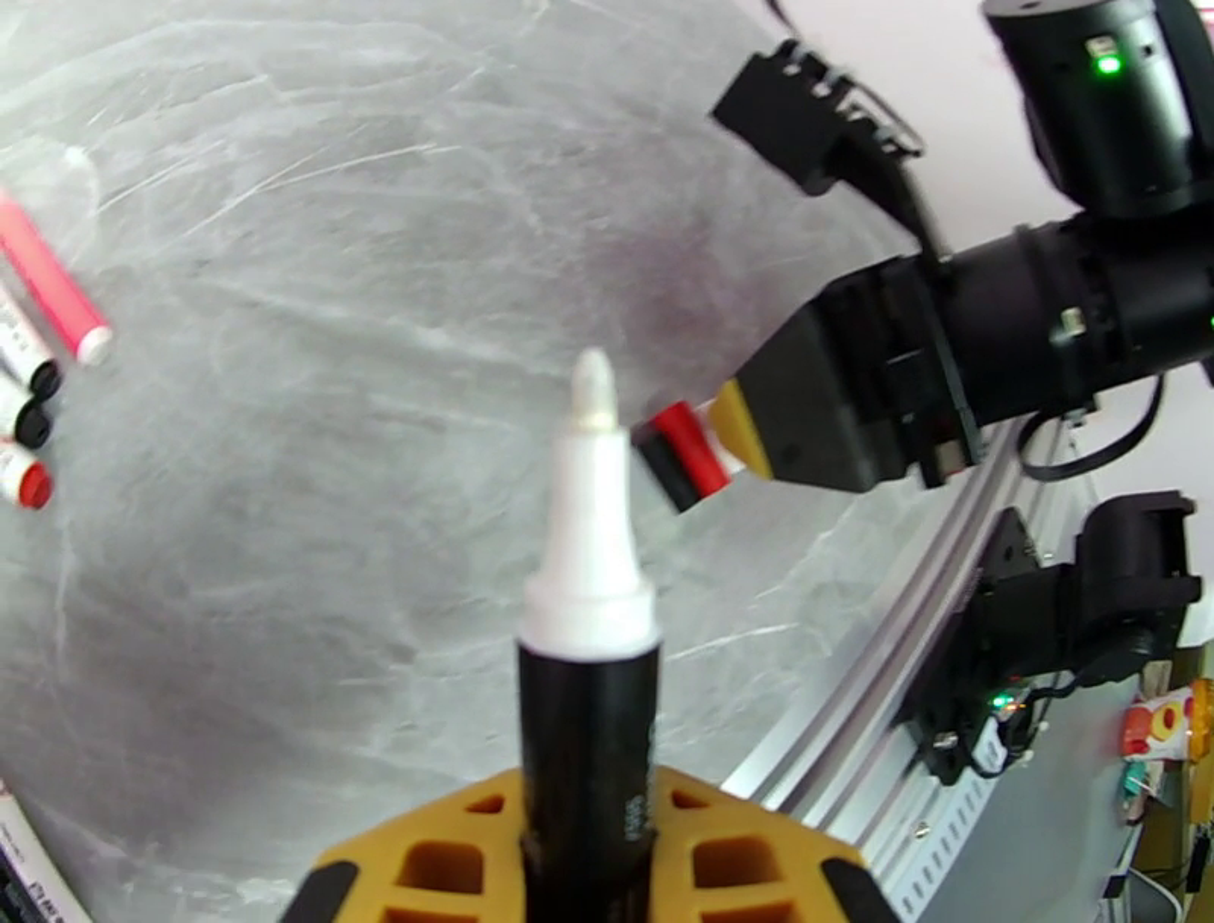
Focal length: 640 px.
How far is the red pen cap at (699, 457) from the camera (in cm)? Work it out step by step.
Real span: about 3.8 cm
Edges: (668, 408), (720, 490)
Span in pixels = sqrt((720 - 668)^2 + (490 - 408)^2) = 97 px
Depth = focal length * real span / span in pixels = 640 * 3.8 / 97 = 25.1 cm
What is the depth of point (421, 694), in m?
0.189
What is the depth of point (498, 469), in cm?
22.3
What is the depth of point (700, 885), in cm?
7.0
